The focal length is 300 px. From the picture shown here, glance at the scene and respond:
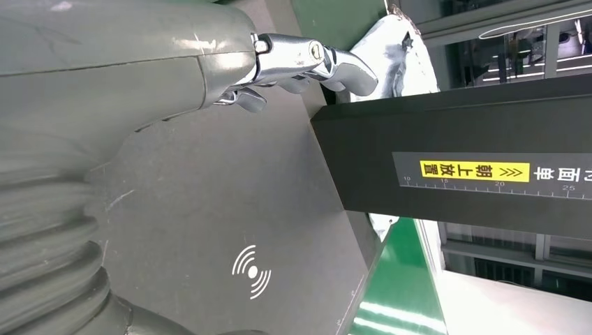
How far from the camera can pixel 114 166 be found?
0.561 ft

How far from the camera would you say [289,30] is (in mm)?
297

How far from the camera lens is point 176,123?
20.2 centimetres
